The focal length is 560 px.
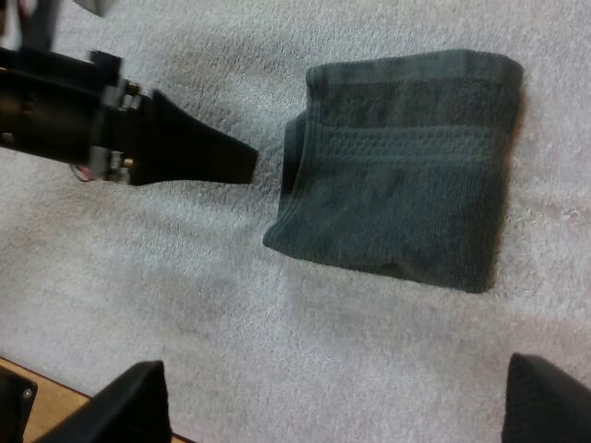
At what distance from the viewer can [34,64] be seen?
293 mm

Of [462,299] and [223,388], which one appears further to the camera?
[223,388]

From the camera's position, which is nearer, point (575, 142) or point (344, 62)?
point (575, 142)

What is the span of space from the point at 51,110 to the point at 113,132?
3.4cm

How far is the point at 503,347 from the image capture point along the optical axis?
33.1 cm

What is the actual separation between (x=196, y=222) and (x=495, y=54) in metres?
0.254

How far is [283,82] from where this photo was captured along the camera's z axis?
448 mm

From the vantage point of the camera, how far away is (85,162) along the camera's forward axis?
1.015 feet

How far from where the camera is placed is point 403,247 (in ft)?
1.205

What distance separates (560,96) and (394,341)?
18.3cm

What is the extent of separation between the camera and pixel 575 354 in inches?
12.35

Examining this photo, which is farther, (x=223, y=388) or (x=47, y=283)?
(x=47, y=283)

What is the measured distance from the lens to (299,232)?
0.403 m

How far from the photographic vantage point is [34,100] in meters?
0.291

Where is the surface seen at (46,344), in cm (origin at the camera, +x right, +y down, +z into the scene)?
(-22.7, 10.2, 50.3)

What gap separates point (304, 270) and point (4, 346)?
0.314m

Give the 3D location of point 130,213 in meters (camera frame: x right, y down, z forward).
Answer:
(-0.149, -0.014, 0.492)
